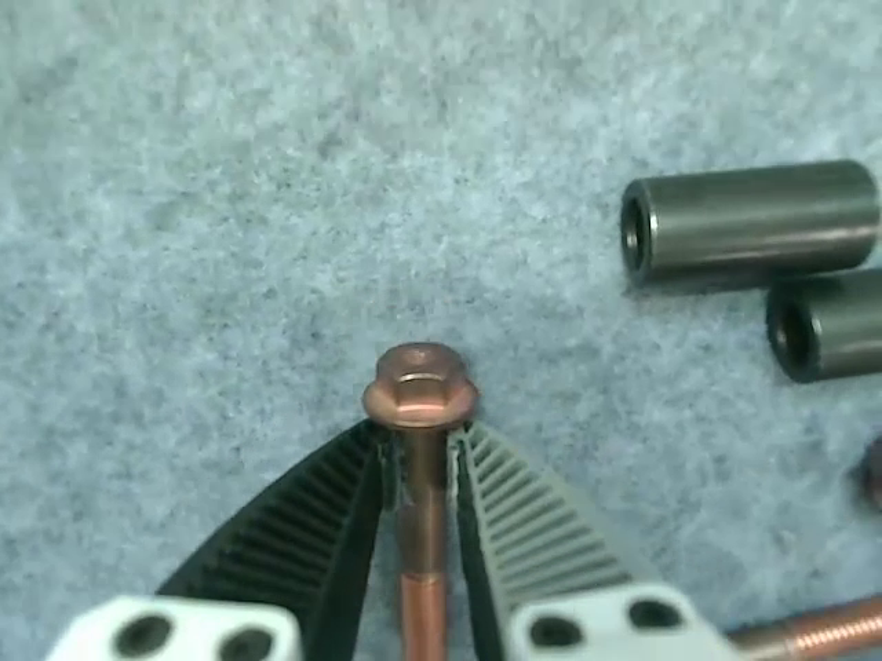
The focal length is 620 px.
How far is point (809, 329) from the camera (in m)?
0.099
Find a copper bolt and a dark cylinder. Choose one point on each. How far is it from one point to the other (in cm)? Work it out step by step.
Copper bolt: at (421, 395), depth ≈ 10.5 cm
Dark cylinder: at (758, 226), depth ≈ 9.2 cm
Offset across the image ≈ 5.7 cm
Depth offset = 10.5 − 9.2 = 1.3 cm
Distance = √(offset across the image² + depth offset²) = √(5.7² + 1.3²) = 5.8 cm
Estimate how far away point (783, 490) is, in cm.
12.5
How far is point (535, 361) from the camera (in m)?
0.118
